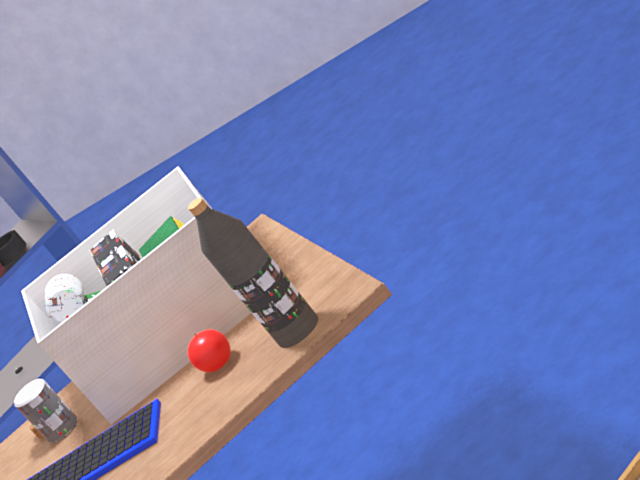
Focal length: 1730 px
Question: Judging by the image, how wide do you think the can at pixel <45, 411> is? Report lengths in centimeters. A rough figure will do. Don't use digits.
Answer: seven centimetres

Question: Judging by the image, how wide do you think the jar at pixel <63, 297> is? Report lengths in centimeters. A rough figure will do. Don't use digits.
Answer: nine centimetres

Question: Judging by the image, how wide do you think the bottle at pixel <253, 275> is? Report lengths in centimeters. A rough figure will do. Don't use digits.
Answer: nine centimetres

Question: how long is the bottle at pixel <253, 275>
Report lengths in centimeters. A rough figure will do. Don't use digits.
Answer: thirty-two centimetres

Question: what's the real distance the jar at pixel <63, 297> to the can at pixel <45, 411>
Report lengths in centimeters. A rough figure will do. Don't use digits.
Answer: twenty-two centimetres

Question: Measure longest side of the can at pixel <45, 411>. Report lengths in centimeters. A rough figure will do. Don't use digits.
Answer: twelve centimetres

